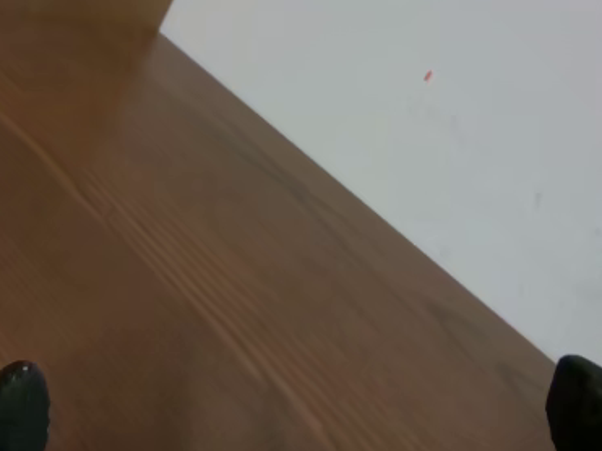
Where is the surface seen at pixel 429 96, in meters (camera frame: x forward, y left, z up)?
(0.606, -0.148, 0.150)

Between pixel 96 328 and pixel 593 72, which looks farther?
pixel 593 72

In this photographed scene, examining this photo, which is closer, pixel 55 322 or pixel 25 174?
pixel 55 322

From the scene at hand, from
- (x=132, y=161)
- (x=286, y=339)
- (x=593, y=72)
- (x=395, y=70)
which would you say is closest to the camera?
(x=286, y=339)

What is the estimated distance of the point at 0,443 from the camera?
0.080 meters

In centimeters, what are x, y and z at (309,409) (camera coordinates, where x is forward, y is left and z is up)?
(34.8, -0.5, -11.9)

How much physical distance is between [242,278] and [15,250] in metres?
0.163

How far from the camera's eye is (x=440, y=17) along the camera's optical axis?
0.583 meters

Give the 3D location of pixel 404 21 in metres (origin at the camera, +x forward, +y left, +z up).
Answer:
(0.600, -0.119, 0.235)

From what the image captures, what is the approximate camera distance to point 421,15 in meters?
0.592

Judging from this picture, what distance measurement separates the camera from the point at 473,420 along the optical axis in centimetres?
43.6

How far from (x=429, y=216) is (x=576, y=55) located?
23.1cm

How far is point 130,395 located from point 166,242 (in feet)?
0.448

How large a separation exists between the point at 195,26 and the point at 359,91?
0.256 meters

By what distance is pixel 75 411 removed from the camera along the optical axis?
0.854 feet

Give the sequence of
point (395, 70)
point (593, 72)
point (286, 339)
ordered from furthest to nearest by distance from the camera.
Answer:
point (395, 70) > point (593, 72) > point (286, 339)

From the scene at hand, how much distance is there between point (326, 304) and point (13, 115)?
29.7 centimetres

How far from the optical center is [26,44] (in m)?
0.506

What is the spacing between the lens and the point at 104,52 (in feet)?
1.922

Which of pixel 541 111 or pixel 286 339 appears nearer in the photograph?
pixel 286 339

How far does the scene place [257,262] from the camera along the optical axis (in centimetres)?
44.1

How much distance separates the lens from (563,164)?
56.4 centimetres

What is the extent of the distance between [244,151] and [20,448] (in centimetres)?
51.3
